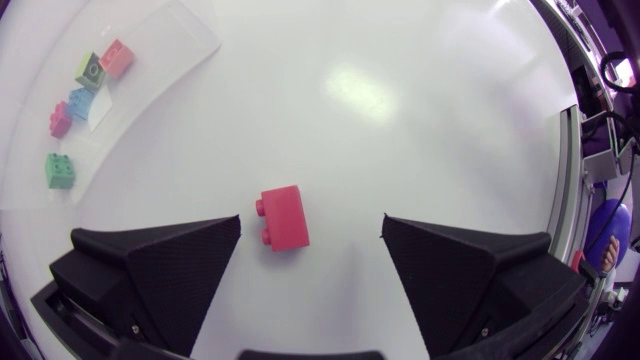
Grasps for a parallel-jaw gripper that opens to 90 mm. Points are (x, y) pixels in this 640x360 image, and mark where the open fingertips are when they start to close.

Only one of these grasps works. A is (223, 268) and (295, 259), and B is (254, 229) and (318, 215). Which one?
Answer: B

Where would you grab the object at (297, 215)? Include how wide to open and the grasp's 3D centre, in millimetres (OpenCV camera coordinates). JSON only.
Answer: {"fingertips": [[247, 223], [323, 210]], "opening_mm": 47, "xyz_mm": [-15, 33, 133]}

